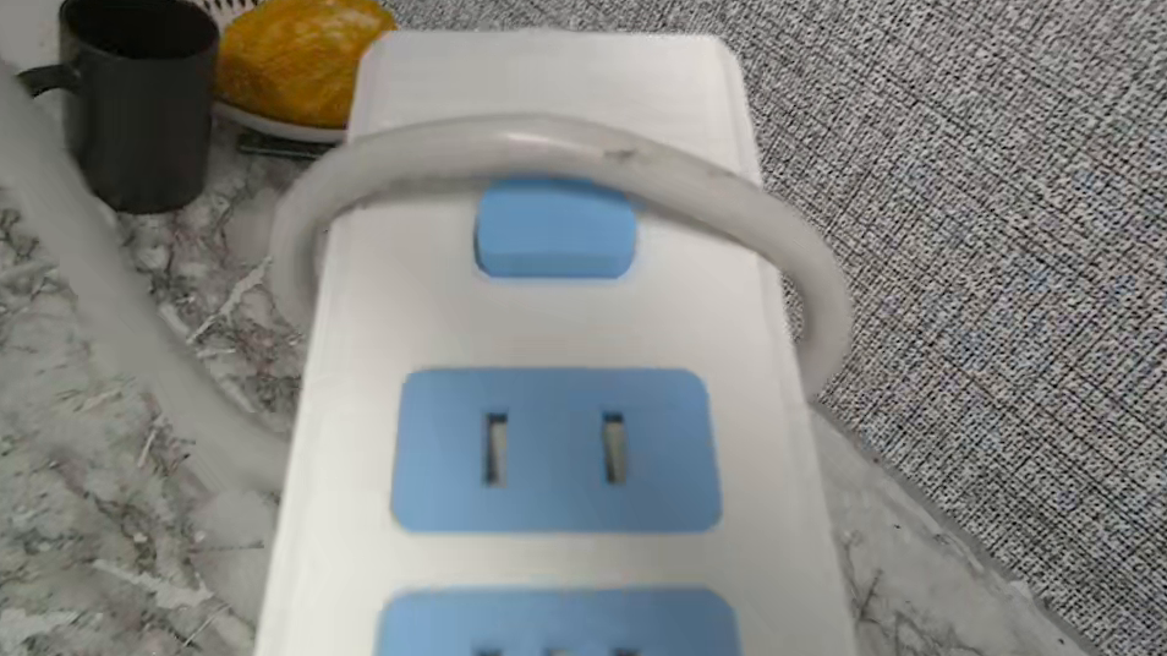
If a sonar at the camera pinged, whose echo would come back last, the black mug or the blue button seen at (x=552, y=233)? the black mug
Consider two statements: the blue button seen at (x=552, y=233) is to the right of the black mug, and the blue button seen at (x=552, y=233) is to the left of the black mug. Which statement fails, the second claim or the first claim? the second claim
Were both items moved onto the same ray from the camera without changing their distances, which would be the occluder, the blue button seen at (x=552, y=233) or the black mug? the blue button
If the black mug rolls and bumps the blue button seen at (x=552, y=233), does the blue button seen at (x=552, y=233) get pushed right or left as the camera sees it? right
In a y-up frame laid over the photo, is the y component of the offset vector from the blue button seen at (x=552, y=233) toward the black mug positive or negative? positive
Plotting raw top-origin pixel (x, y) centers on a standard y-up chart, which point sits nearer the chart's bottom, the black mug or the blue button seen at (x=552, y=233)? the black mug
